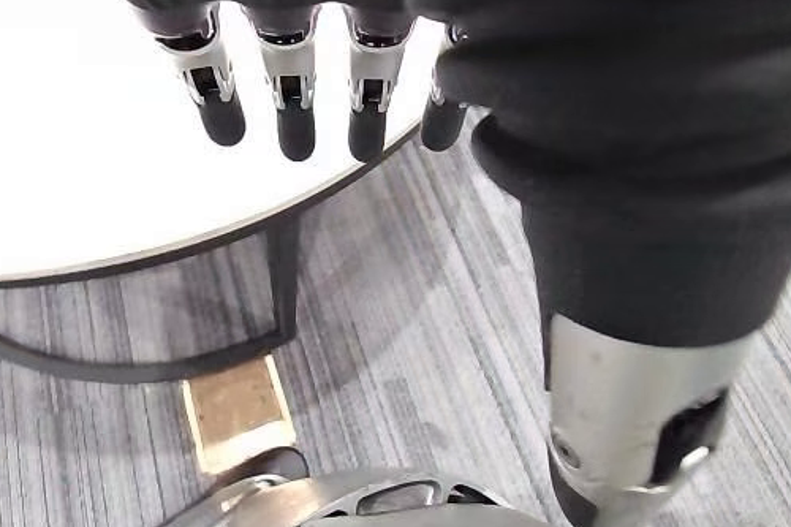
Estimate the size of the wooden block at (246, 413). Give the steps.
Real size ≈ 11.1 cm
Edges: (192, 430), (285, 402)
Size in the image = √((285 - 192)² + (430 - 402)²) = 97 px
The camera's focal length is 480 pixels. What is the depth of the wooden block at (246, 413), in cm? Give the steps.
Depth = focal length × real size / size in the image = 480 × 11.1 / 97 = 54.9 cm
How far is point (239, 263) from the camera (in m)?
0.661
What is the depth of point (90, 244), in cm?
23.9
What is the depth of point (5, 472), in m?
0.574
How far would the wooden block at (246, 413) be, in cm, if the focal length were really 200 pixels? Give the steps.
Depth = focal length × real size / size in the image = 200 × 11.1 / 97 = 22.9 cm
